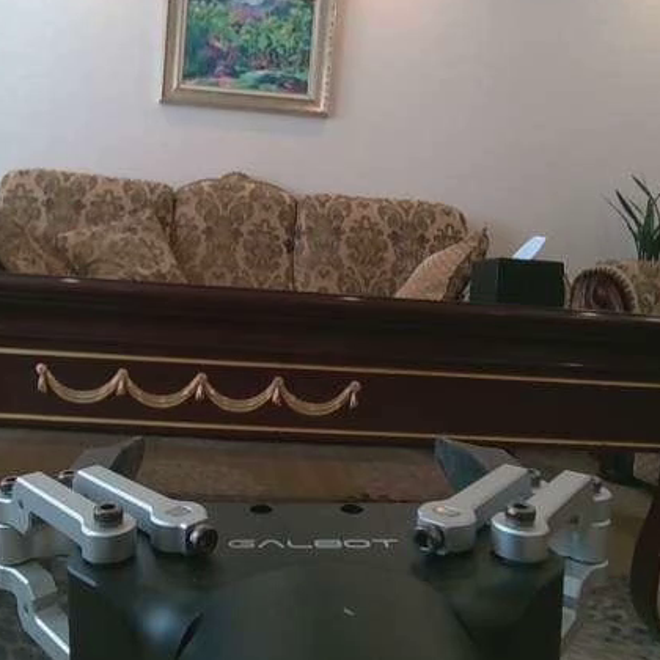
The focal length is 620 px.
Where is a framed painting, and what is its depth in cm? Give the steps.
Position in the image: (249, 33)
Edges: (167, 32), (331, 46)
Apparent span = √((331 - 167)² + (46 - 32)²) = 165 px
Physical span ≈ 78.2 cm
Depth = focal length · physical span / apparent span = 620 · 78.2 / 165 = 293.8 cm
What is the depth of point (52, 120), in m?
2.875
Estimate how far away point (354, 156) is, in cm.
297.9
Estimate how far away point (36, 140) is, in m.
2.872
